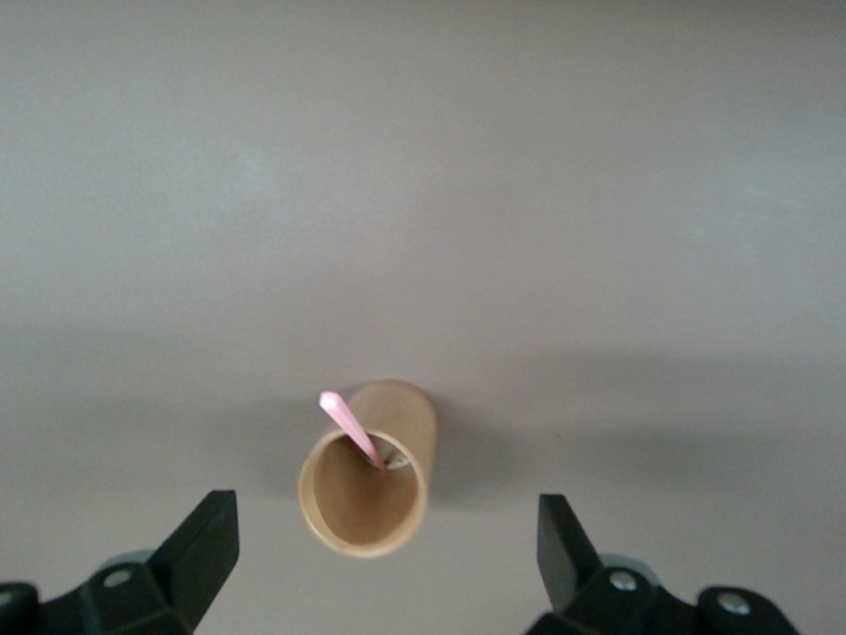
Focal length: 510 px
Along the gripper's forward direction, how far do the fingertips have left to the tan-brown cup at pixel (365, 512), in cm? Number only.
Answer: 19.9
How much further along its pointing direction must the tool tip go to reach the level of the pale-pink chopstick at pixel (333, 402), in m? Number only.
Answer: 0.069
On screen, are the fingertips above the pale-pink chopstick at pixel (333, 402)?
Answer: no
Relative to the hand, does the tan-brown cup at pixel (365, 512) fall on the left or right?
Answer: left
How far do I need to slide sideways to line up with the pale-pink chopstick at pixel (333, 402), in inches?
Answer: left: 1.2
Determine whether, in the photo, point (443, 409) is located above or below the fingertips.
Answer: above
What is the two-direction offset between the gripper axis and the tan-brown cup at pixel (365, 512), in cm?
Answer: left: 3.2, down: 10.5
